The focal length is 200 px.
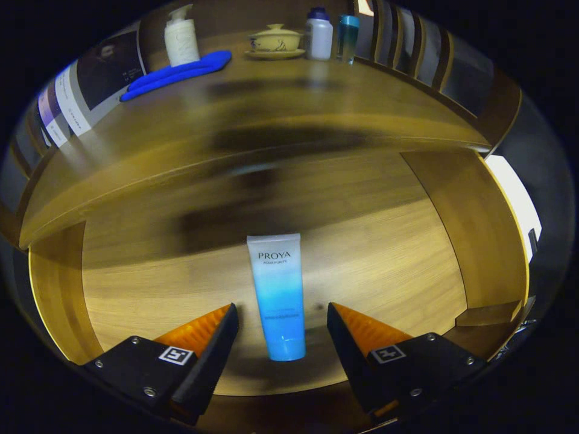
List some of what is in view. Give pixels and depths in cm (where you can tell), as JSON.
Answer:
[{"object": "teal bottle", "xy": [348, 37]}, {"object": "wooden drawer", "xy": [371, 252], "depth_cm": 18.5}, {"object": "white-to-blue tube", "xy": [278, 296]}, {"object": "countertop", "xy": [252, 114]}, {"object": "white pump bottle", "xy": [180, 37]}, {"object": "saucer", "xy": [275, 55]}]

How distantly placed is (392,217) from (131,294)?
0.312 meters

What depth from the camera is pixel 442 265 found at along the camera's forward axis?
6.95 inches

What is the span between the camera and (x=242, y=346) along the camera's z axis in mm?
139

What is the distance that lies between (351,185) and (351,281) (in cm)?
12.4

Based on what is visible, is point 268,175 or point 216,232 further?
point 268,175

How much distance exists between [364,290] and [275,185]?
15.5cm

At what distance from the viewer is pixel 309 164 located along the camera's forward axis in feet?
0.761

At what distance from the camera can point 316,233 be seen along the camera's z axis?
19.2 centimetres

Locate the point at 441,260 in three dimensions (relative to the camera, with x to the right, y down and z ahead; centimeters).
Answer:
(18.4, 5.7, 17.9)

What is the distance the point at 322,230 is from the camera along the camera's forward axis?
19.4cm

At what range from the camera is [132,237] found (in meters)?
0.178

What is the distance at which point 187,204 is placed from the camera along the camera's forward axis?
200 mm

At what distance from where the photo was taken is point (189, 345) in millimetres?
77

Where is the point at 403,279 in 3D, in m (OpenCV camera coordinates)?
(0.119, 0.073, 0.171)

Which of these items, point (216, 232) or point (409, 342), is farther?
point (216, 232)

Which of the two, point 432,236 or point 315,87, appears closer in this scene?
point 315,87

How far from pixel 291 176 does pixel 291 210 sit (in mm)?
50
